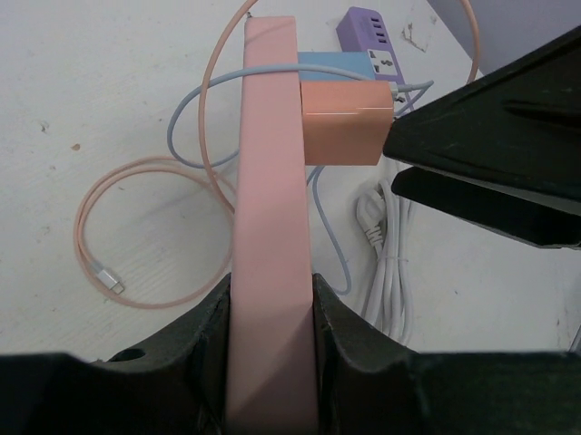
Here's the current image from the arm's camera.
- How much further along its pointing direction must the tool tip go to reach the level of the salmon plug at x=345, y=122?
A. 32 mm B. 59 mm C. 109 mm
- B. 59 mm
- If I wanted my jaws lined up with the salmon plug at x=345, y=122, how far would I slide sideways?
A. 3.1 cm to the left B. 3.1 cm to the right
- B. 3.1 cm to the right
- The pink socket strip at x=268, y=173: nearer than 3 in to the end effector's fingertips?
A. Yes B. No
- A. Yes
